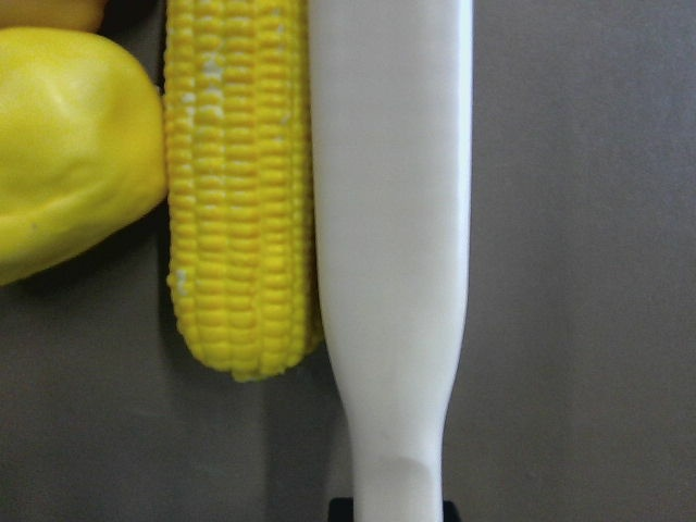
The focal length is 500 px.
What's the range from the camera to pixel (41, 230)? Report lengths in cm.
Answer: 13.0 cm
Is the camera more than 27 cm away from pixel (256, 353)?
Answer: nope
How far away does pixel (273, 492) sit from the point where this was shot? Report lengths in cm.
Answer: 20.9 cm
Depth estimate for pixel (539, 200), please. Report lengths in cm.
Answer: 19.3 cm
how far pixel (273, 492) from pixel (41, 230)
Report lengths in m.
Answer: 0.140 m
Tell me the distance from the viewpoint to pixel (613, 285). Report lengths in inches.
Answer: 8.1 in
